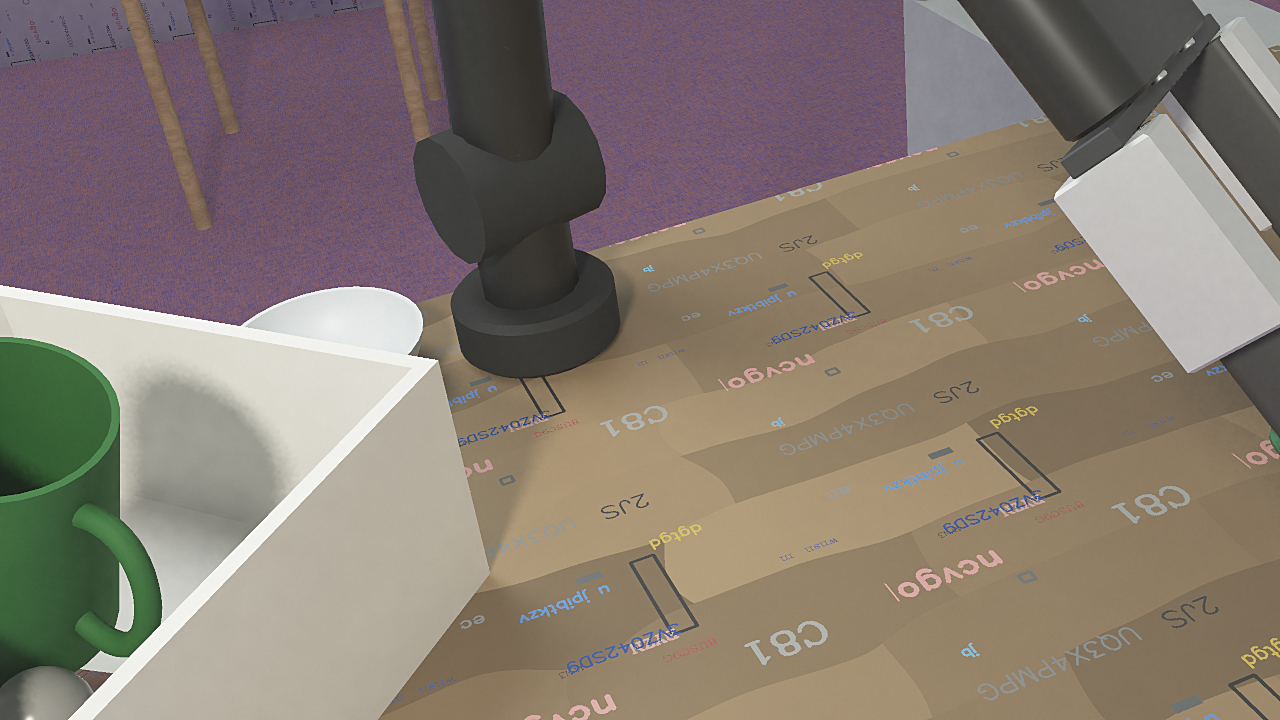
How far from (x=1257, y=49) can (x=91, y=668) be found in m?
0.537

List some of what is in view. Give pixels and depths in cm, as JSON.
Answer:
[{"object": "mug", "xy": [64, 516], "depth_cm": 52.9}]

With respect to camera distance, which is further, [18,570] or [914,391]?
[914,391]

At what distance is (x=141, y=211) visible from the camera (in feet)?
8.167

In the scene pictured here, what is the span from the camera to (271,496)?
715 millimetres

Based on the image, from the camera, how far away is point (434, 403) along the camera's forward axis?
623mm

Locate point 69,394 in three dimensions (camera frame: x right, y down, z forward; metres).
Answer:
(-0.224, 0.014, 0.579)

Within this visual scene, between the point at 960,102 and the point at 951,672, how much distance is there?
143.4 centimetres

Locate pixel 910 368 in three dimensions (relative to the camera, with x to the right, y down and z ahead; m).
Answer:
(0.143, 0.004, 0.781)

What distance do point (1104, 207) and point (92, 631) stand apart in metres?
0.414

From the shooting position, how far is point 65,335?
0.715 meters

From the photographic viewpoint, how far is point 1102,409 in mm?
731

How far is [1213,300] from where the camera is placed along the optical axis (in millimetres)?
353

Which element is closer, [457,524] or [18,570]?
[18,570]

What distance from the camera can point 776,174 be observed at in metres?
2.307

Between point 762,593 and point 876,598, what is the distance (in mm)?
50

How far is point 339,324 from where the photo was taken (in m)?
0.858

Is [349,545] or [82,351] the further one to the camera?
[82,351]
